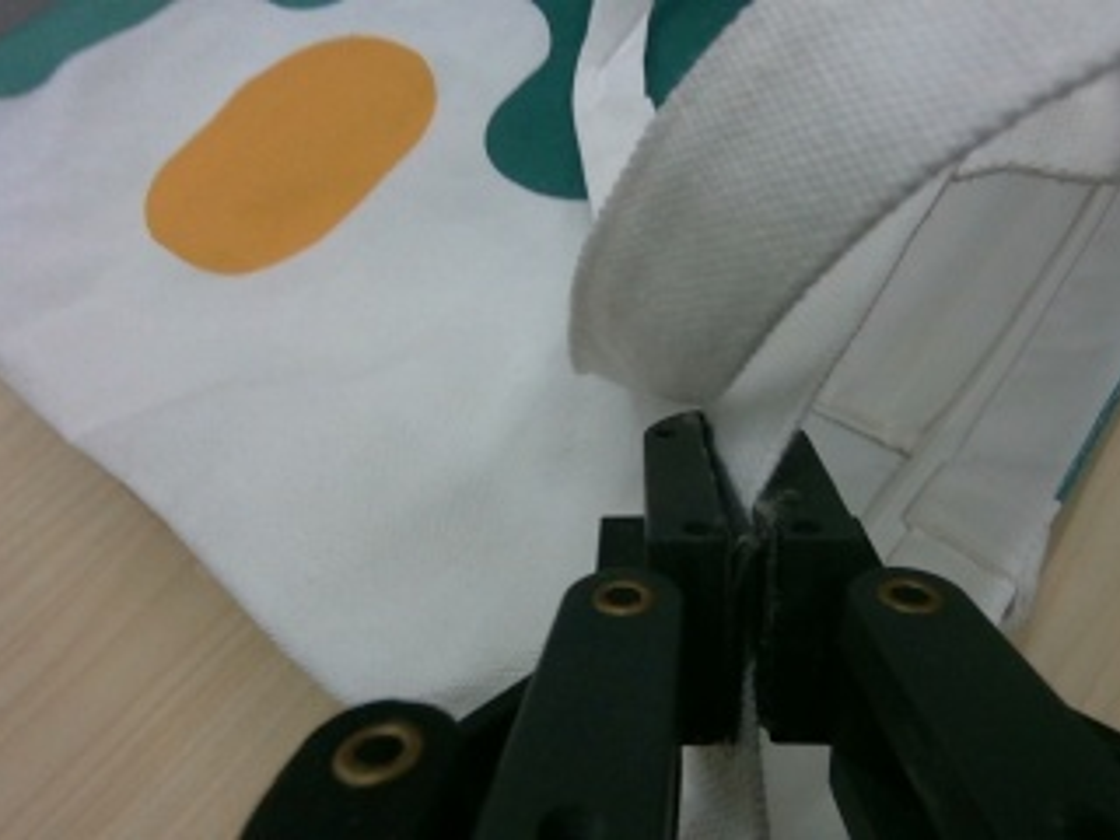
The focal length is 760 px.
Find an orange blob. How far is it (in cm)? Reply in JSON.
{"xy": [316, 131], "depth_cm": 21.5}
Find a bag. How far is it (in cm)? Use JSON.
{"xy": [257, 236], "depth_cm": 20.1}
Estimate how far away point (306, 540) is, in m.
0.167
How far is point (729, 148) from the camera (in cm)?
7.5
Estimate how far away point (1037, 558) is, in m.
0.184
